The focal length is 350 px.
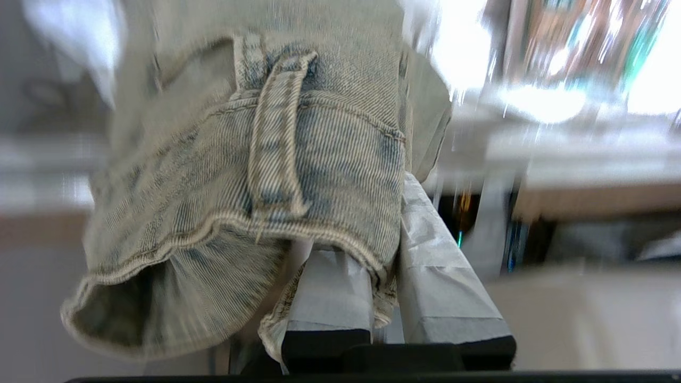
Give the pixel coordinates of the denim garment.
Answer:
[256, 159]

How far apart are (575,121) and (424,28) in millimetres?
302

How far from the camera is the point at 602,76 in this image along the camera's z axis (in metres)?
0.532

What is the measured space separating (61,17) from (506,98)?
559 mm

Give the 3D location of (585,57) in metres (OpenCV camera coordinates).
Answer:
(0.360, -0.207, 0.511)

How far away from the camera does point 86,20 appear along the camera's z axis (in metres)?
0.349

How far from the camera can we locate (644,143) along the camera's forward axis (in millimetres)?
620

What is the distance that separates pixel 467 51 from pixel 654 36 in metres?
0.320

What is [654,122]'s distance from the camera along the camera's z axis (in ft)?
2.010

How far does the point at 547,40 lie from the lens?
1.596 feet

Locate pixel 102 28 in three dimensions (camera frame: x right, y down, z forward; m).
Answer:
(-0.248, -0.174, 0.356)

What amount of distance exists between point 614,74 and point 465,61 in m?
0.252

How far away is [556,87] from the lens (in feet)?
1.713

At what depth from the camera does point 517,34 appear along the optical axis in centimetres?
47.7

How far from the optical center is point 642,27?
0.526 meters
